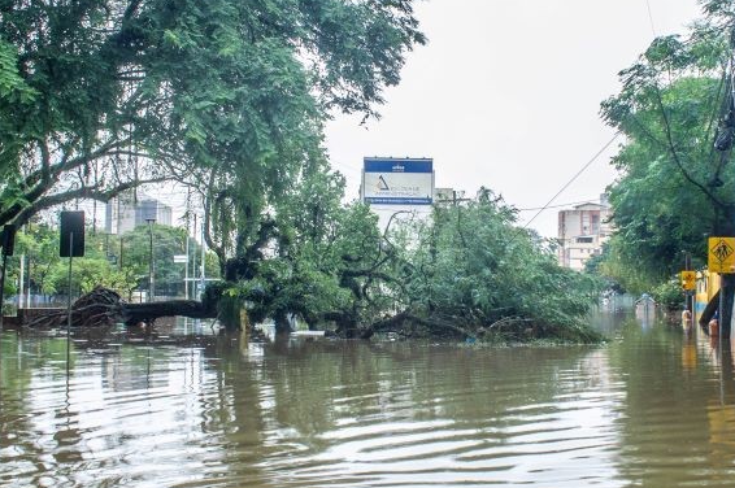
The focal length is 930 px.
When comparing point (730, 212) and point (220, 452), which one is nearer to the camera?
point (220, 452)

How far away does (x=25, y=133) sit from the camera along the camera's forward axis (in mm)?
14471

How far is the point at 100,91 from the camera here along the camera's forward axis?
52.5ft

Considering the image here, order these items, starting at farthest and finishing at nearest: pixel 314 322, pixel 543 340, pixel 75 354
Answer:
pixel 314 322, pixel 543 340, pixel 75 354

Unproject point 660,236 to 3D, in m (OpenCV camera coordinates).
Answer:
(11.82, -0.29, 37.19)

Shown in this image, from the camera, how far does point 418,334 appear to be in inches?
1075

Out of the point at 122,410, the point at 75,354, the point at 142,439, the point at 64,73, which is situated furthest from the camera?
the point at 75,354

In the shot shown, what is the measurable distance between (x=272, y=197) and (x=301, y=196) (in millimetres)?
8897

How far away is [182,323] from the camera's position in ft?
139

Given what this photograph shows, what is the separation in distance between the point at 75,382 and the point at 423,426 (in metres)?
6.41

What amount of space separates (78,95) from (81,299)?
22299 millimetres

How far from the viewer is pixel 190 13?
51.7 feet

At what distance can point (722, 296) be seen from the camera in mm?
23518

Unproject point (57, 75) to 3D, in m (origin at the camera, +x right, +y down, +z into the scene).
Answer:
(-5.00, -2.71, 15.23)

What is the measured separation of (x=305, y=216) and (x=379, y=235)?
8.89 ft

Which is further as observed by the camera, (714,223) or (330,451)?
(714,223)

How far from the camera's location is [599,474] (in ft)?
22.7

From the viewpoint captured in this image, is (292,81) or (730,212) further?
(730,212)

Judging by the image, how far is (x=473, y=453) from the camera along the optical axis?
7.92 meters

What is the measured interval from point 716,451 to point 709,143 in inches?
823

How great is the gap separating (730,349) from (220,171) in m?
12.8

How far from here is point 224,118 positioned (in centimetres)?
1595

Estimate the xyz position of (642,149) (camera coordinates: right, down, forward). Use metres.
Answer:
(8.65, -2.96, 29.11)
